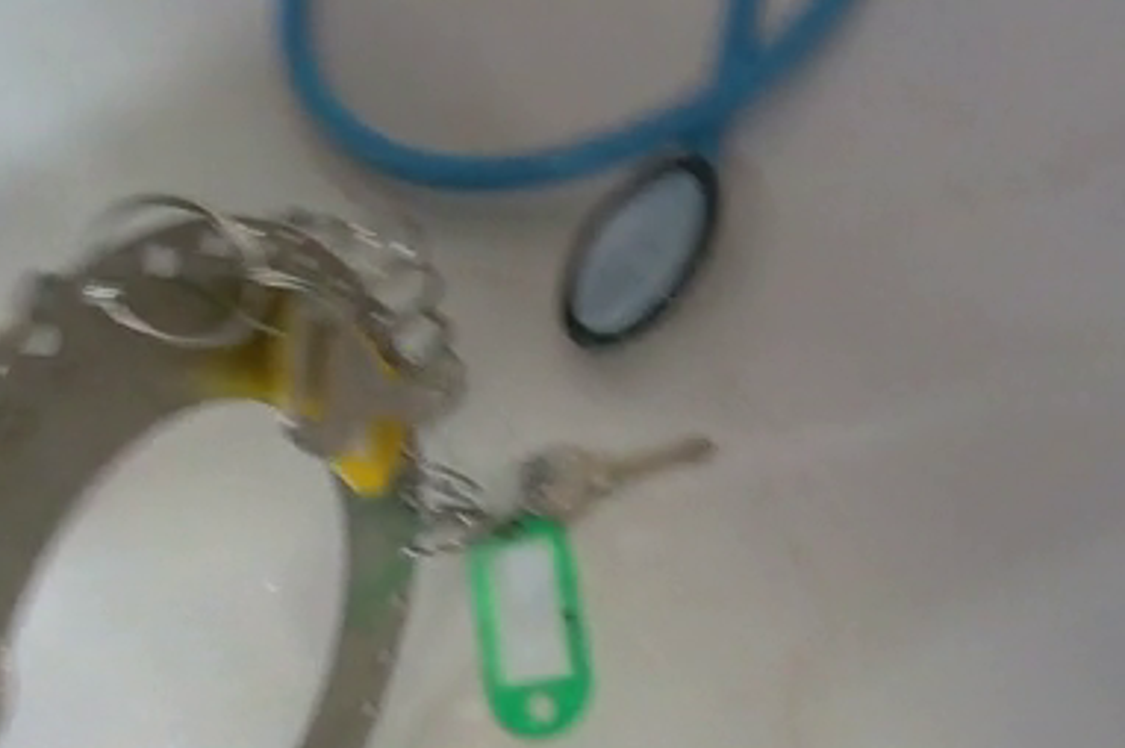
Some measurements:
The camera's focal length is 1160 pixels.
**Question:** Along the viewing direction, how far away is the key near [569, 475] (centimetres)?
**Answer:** 25.0 centimetres

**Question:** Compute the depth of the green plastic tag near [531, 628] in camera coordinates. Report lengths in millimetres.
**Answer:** 243 millimetres

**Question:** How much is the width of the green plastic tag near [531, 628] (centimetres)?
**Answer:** 2.2 centimetres

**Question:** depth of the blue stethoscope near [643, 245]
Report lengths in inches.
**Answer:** 9.8 inches

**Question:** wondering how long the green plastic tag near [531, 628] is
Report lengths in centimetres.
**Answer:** 4.6 centimetres

